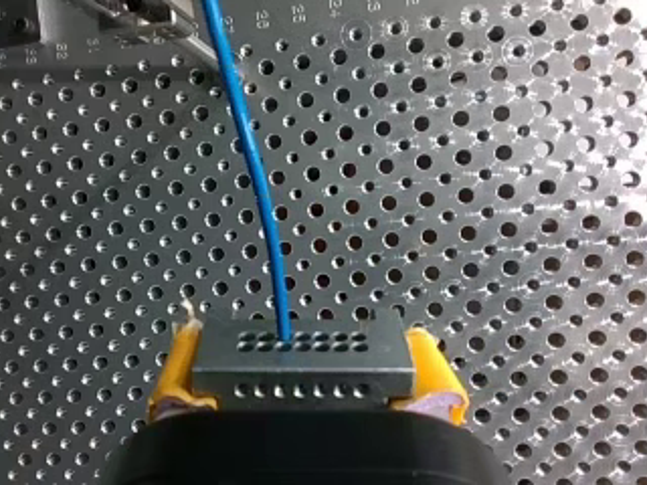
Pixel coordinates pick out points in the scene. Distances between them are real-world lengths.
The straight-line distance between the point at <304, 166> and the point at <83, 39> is 5.8 in.
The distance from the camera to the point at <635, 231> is 12.5 in.
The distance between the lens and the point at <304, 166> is 13.3 in.
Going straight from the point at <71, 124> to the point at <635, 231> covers 12.4 in.
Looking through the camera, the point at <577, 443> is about 13.0 in away.
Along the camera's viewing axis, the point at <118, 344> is 14.4 in out.
